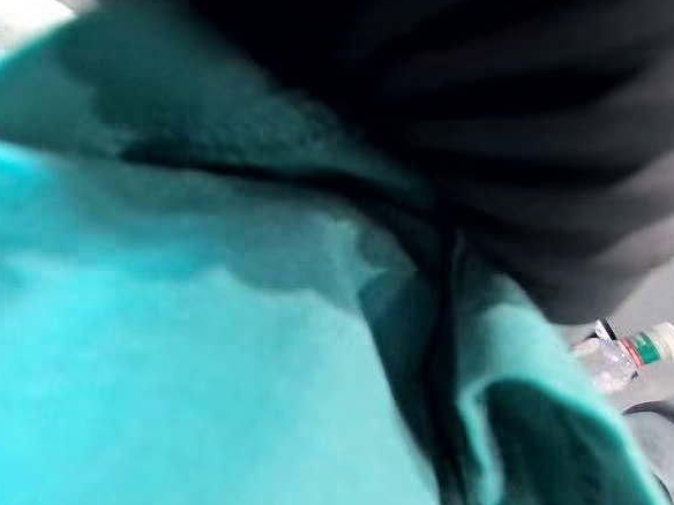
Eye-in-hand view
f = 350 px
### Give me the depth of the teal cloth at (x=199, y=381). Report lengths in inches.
2.6 in

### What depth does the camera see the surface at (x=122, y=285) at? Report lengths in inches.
2.7 in

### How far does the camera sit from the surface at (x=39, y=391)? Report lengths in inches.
2.2 in

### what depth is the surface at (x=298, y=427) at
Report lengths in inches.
2.5 in

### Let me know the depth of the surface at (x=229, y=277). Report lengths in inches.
2.9 in

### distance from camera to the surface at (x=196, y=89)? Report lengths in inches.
2.8 in

